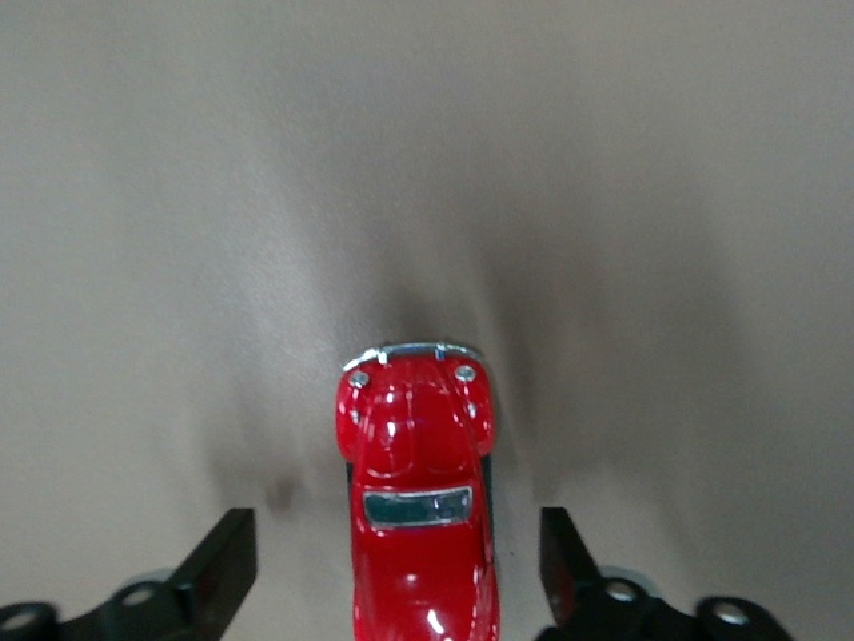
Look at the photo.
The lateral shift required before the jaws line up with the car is 6 millimetres to the right.
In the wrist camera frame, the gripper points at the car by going up.
